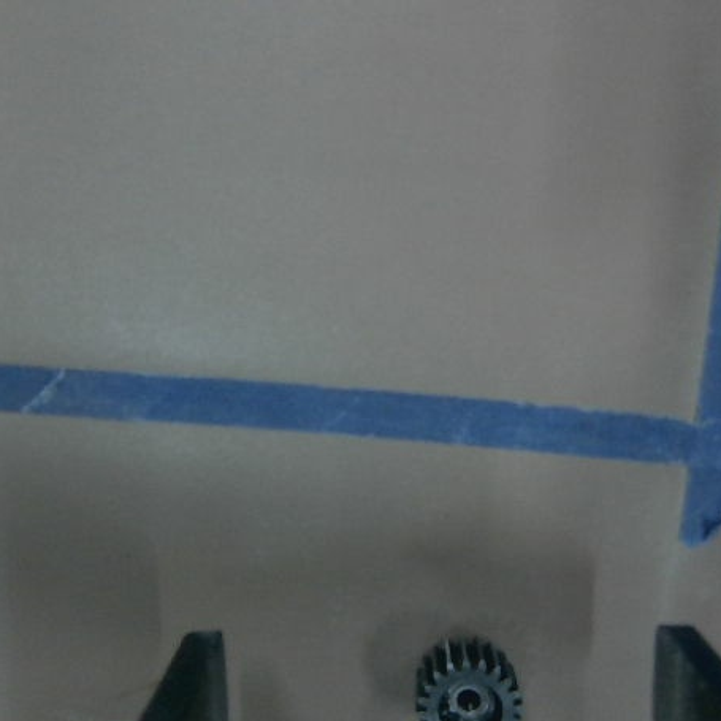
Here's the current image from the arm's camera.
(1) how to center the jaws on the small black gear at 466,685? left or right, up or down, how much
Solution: Right by 0.006 meters; down by 0.005 meters.
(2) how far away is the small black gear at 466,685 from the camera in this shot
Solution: Approx. 0.154 meters.
